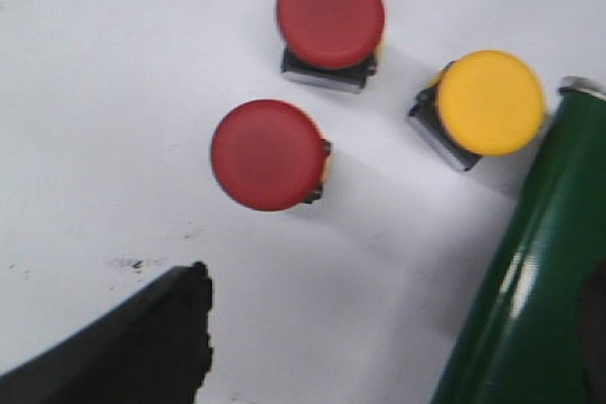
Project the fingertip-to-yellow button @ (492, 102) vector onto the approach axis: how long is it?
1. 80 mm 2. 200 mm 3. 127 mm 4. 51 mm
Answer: 3. 127 mm
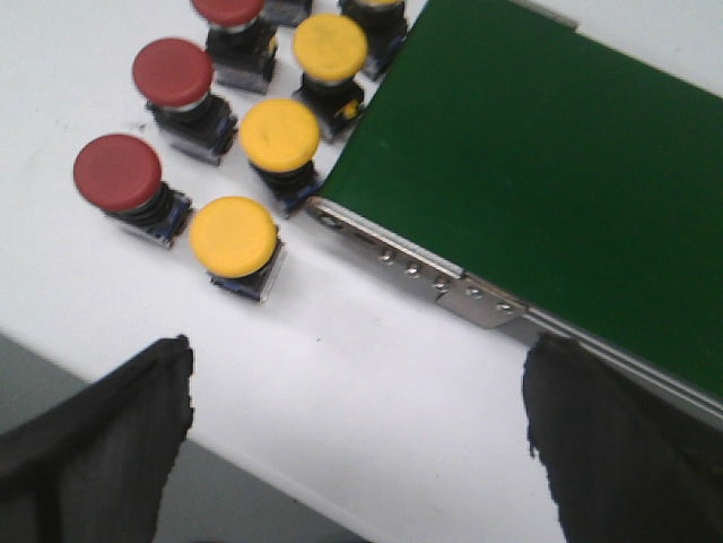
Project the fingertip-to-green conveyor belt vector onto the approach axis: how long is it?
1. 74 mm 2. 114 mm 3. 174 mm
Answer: 3. 174 mm
